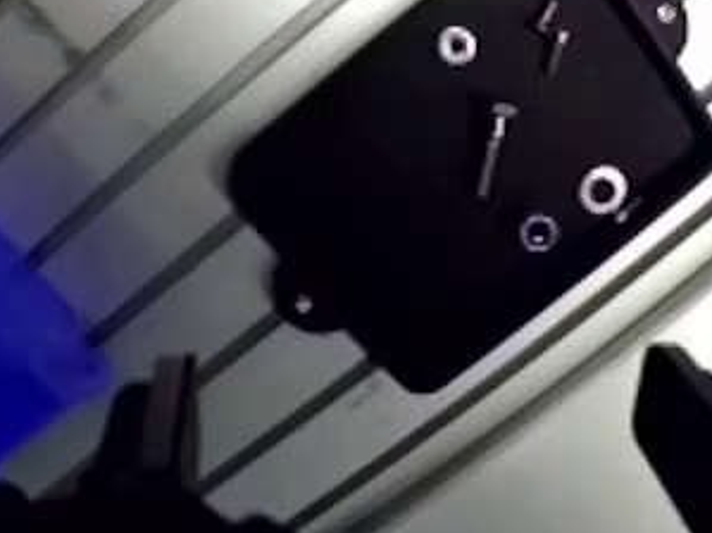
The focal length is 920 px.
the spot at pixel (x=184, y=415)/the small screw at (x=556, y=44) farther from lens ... the small screw at (x=556, y=44)
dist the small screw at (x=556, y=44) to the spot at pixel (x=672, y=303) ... 15.1 centimeters
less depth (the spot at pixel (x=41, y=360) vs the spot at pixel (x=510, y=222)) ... the spot at pixel (x=41, y=360)
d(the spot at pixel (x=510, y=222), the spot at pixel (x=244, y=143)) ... 13.2 centimeters
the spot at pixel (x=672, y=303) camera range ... 45.9 centimeters
